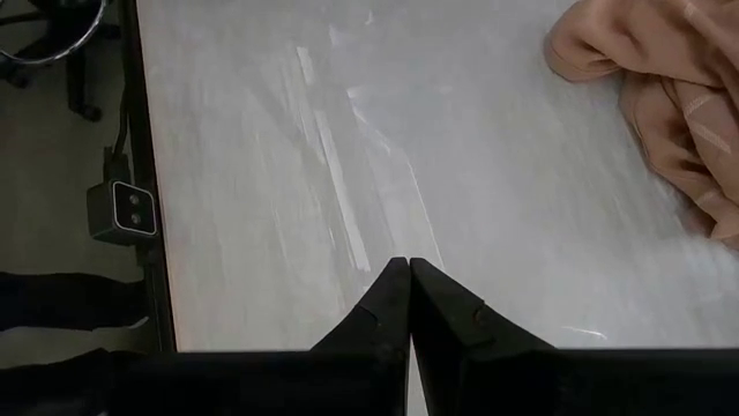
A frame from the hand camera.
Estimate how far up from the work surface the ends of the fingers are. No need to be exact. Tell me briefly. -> To bring its tips level with the work surface, the hand must descend 20cm.
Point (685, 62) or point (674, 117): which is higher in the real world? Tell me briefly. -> Of point (685, 62) and point (674, 117), point (685, 62) is higher.
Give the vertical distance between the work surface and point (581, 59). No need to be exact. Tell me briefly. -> Relative to the work surface, the height of point (581, 59) is 2cm.
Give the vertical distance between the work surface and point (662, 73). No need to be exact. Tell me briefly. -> Measured up from the work surface, point (662, 73) is at 4cm.
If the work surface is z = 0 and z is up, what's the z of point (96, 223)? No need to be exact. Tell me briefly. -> Point (96, 223) is 5cm above the work surface.
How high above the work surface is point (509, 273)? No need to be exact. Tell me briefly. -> Measured up from the work surface, point (509, 273) is at 0cm.
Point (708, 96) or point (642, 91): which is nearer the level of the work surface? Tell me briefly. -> Of point (708, 96) and point (642, 91), point (642, 91) is lower.
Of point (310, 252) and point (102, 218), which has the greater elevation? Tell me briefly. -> Of point (310, 252) and point (102, 218), point (102, 218) is higher.
